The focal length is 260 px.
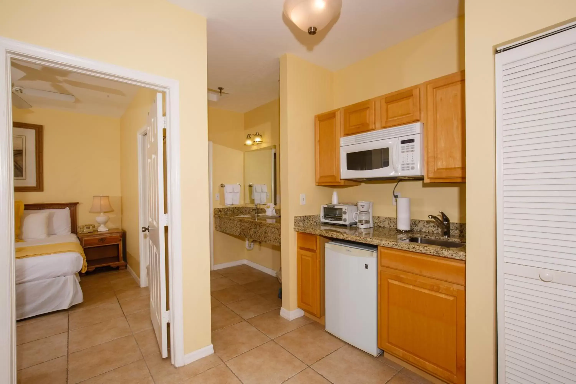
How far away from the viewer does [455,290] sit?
163 cm

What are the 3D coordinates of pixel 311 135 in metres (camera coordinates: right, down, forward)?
(0.27, -0.63, 2.92)

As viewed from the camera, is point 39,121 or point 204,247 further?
point 39,121

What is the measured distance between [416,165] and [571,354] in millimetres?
1336

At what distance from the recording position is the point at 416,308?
183cm

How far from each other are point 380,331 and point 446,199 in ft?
4.04

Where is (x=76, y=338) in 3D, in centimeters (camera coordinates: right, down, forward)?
(-199, 138, 246)

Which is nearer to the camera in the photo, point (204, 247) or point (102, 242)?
point (204, 247)

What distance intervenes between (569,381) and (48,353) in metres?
3.54

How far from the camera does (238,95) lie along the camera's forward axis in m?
3.88

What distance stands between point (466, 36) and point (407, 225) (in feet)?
4.80

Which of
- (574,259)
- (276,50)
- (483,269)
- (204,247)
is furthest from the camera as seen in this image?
(276,50)

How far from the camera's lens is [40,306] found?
289cm

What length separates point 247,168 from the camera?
4.65 m

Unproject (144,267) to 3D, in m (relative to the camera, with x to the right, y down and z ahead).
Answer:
(-2.01, 1.05, 3.66)

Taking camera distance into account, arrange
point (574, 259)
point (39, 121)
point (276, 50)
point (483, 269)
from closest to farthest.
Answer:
1. point (574, 259)
2. point (483, 269)
3. point (276, 50)
4. point (39, 121)

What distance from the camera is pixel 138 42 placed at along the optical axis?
5.97ft

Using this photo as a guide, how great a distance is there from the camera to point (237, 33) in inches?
93.0

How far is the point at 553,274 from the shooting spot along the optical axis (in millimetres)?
1289

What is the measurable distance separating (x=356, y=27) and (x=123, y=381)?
333 cm

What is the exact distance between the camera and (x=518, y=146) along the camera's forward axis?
1387mm

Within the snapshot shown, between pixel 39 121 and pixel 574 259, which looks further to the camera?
pixel 39 121

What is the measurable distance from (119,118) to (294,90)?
3911 millimetres
